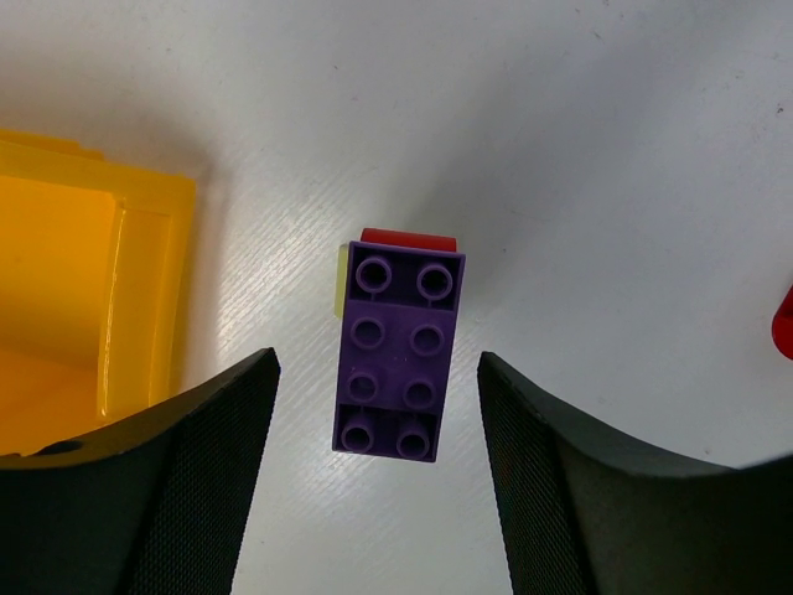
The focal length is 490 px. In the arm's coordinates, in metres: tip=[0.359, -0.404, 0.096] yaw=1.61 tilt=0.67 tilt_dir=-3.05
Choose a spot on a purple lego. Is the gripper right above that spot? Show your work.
Purple lego: pixel (403, 290)
Where the gripper would land: (375, 358)
Offset right in the image ≈ 0.009 m
Offset up in the image ≈ 0.024 m
Image right, in the arm's axes = (cos(yaw), sin(yaw)) = (cos(1.61), sin(1.61)) = (-0.039, 0.999)
Image up, in the arm's axes = (-sin(yaw), cos(yaw)) = (-0.999, -0.039)
Move = offset right × image right + offset up × image up = 0.009 × (-0.039, 0.999) + 0.024 × (-0.999, -0.039) = (-0.024, 0.008) m
New position = tip + move = (0.359, -0.404) + (-0.024, 0.008) = (0.335, -0.396) m
Length of the move = √((-0.024)² + 0.008²) = 0.025 m
Lined up (within 0.02 m)? 0.025 ≥ 0.02, so no
